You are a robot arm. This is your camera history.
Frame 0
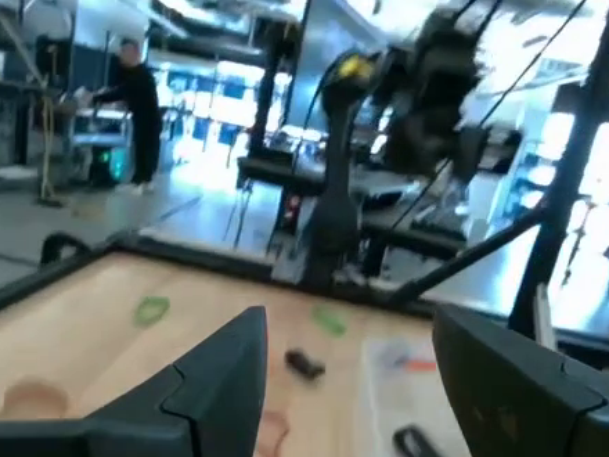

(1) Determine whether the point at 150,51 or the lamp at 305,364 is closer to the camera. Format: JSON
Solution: {"estimate": "lamp at 305,364"}
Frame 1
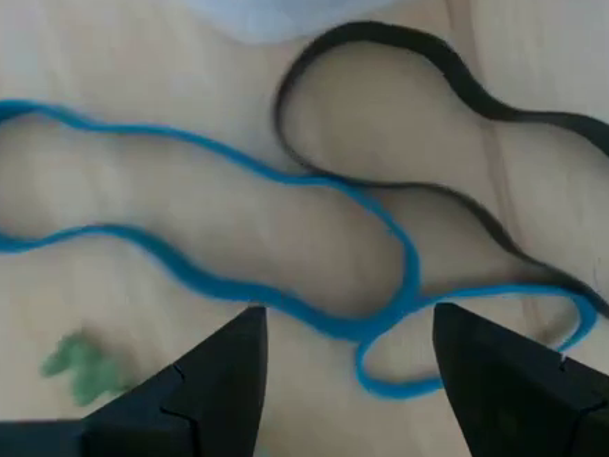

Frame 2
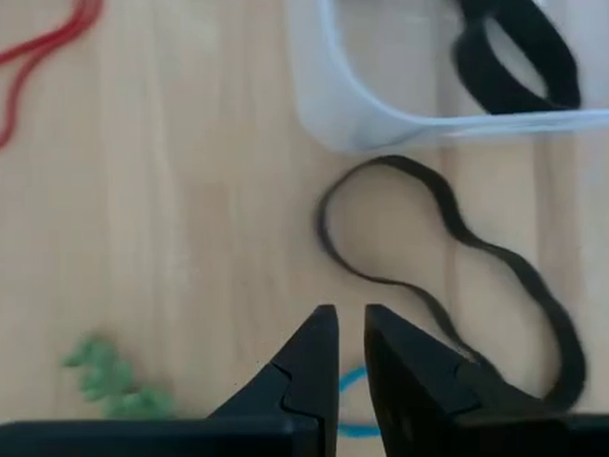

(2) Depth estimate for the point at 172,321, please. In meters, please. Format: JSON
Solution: {"estimate_m": 0.18}
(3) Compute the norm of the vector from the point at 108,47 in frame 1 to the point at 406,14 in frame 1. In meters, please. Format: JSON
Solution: {"estimate_m": 0.10}
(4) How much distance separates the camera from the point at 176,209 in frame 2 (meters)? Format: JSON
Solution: {"estimate_m": 0.18}
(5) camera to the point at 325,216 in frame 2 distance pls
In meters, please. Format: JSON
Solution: {"estimate_m": 0.19}
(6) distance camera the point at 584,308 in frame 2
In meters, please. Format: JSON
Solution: {"estimate_m": 0.22}
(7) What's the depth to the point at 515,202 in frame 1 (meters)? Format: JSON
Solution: {"estimate_m": 0.14}
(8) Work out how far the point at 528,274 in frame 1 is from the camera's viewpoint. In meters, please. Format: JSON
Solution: {"estimate_m": 0.15}
